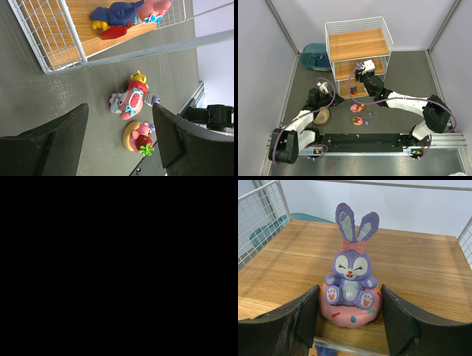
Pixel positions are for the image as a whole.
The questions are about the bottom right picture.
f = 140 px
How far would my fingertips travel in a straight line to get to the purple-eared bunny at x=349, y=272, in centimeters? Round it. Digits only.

3

